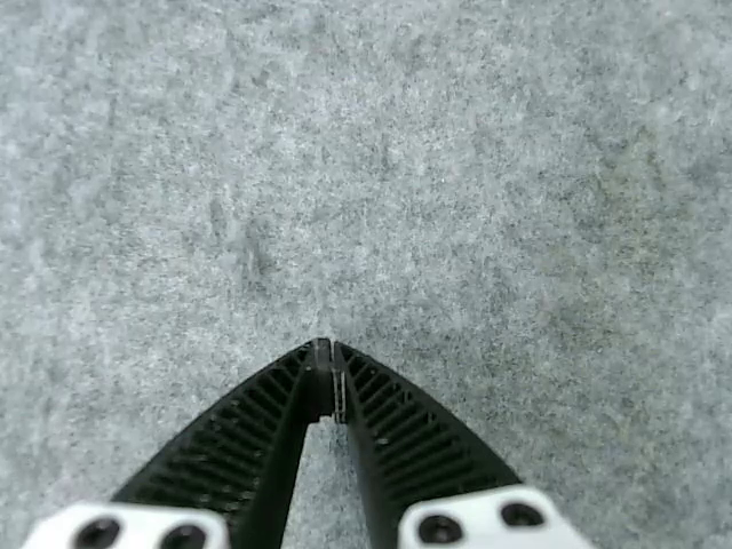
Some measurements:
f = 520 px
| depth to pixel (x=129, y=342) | 0.149 m |
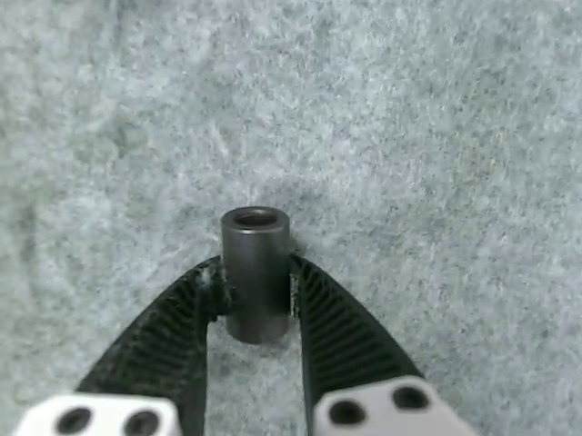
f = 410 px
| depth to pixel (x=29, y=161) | 0.112 m |
